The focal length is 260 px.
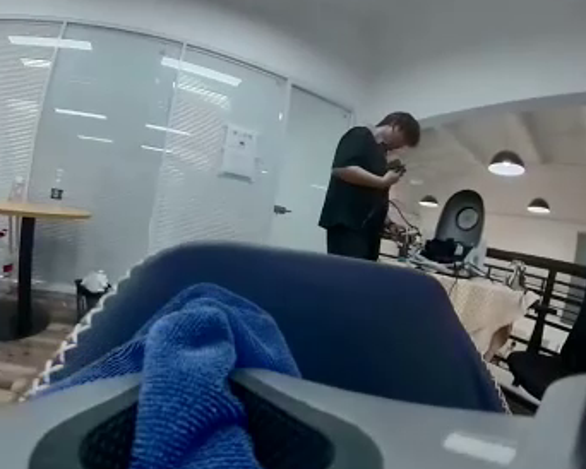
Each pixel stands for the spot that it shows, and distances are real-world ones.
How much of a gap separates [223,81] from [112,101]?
3.412 ft

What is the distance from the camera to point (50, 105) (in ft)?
4.345

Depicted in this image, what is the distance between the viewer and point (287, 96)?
2.609m

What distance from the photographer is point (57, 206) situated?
1.004 m

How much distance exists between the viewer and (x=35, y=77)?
1.206m

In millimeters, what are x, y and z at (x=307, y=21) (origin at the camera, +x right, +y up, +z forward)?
(339, 2444, 2655)

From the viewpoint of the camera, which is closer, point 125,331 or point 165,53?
point 125,331

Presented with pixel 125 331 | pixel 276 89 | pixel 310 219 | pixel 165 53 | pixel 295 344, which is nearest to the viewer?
pixel 125 331

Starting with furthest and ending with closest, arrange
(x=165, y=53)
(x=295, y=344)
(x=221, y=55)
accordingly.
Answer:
(x=221, y=55) > (x=165, y=53) > (x=295, y=344)

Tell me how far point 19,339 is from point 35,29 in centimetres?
250.2

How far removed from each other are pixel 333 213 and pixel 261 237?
1060mm

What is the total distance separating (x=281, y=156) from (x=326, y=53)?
144.5 cm

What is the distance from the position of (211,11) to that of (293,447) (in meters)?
3.079

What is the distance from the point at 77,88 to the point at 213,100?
3.902 feet

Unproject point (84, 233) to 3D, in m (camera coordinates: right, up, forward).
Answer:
(-1.620, 0.021, 1.608)

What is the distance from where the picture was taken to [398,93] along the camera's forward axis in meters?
2.823

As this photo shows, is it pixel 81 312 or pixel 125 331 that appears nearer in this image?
pixel 125 331

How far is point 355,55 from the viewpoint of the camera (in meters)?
3.091

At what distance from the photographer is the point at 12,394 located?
0.513 metres

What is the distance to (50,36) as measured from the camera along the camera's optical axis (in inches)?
48.02

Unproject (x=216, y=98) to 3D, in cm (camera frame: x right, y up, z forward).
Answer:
(-62.7, 126.6, 217.0)

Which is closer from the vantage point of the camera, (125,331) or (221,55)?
(125,331)

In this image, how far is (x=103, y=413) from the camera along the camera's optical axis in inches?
2.04
